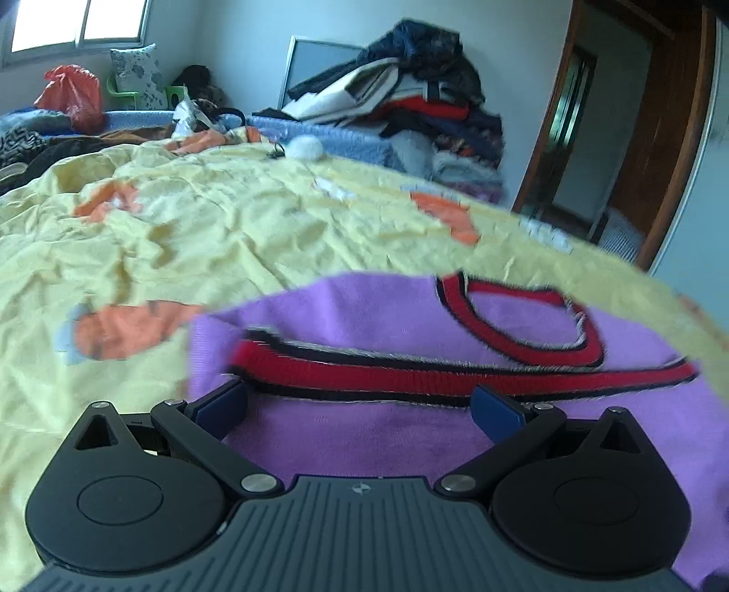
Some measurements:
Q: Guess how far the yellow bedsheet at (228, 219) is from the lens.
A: 28.0 cm.
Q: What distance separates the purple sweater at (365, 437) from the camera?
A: 14.0 cm.
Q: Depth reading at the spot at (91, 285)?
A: 17.5 cm.
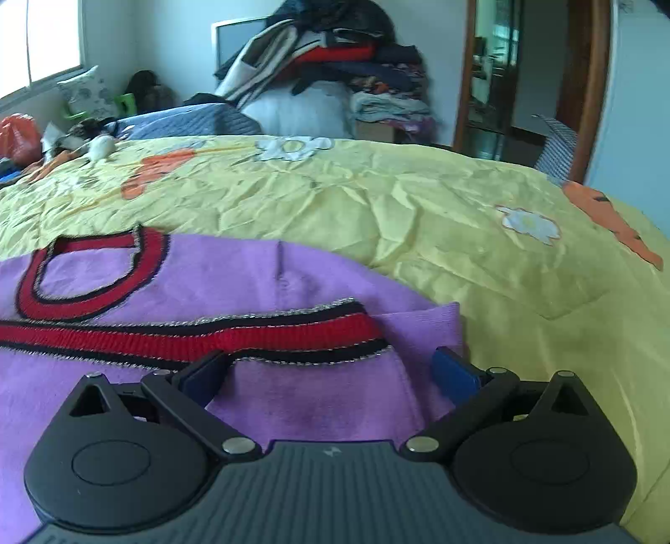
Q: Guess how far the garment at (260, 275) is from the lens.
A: 18.4 cm.
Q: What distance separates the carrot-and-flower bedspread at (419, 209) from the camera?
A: 24.7 cm.
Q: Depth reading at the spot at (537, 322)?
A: 15.6 cm.
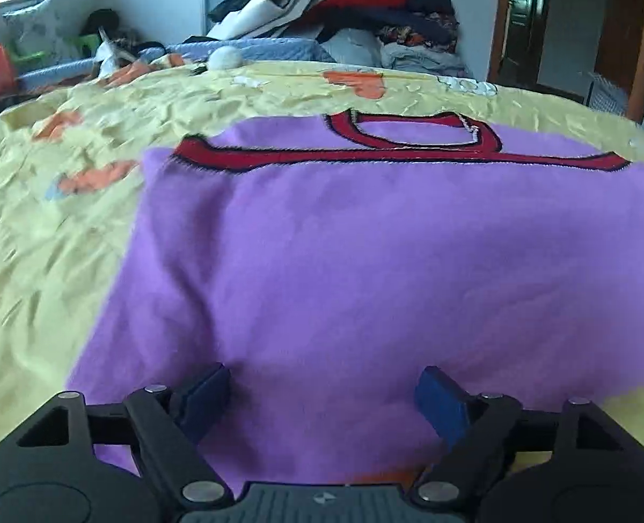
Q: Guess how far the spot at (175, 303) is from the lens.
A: 16.5 cm.
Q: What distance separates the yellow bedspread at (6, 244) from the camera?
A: 21.9 cm.
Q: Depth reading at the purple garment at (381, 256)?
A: 20.6 cm.
